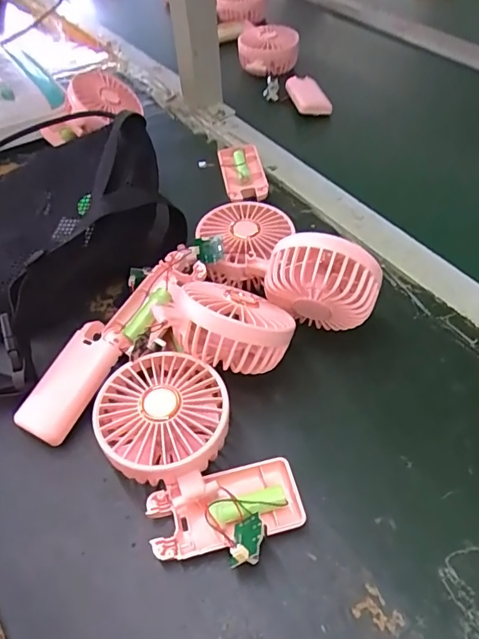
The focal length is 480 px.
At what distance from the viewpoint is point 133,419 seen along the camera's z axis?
0.309 meters

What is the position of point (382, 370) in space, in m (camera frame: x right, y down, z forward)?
(0.112, 0.040, 0.376)

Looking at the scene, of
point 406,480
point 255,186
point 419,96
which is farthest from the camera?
point 419,96

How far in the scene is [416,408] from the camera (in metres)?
0.354

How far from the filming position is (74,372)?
0.351 m

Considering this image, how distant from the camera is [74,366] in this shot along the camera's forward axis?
1.159 ft

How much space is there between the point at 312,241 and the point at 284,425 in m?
0.134

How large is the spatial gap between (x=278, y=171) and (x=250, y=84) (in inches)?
8.74

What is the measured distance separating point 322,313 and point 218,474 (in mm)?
141

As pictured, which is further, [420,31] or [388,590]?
[420,31]

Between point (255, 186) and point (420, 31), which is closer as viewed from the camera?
point (255, 186)

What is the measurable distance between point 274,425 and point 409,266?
199mm

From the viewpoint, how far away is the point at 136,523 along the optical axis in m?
0.308

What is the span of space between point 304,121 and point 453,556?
1.646 ft

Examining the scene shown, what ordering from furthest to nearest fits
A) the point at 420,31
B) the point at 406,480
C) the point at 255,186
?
1. the point at 420,31
2. the point at 255,186
3. the point at 406,480

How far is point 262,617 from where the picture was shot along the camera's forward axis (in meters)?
0.274

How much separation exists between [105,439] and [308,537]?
0.142 m

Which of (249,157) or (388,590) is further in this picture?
(249,157)

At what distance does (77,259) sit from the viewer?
384 mm

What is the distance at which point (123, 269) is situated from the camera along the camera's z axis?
42.5 cm

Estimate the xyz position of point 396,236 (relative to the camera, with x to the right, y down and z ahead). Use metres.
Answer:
(0.147, -0.078, 0.447)

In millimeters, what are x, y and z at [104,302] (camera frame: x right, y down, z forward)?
(-121, -15, 426)

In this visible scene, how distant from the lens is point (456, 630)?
0.268 m
